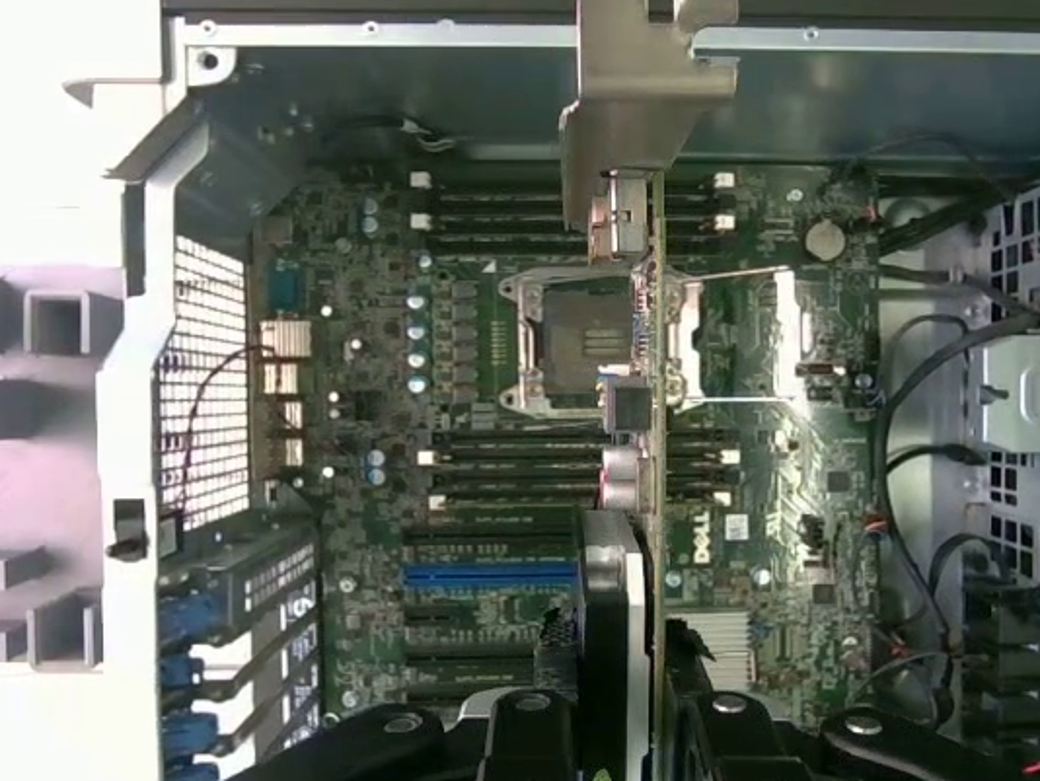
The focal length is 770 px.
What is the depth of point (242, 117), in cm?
27.4
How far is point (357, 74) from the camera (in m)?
0.27
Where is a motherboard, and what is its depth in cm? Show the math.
Pixel: (445, 335)
Opposite edges: (270, 435), (868, 445)
Size in the image = sqrt((868 - 270)**2 + (445 - 435)**2) = 598 px
Real size ~ 29.9 cm
Depth = focal length * real size / size in the image = 770 * 29.9 / 598 = 38.5 cm
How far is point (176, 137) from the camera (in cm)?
24.7
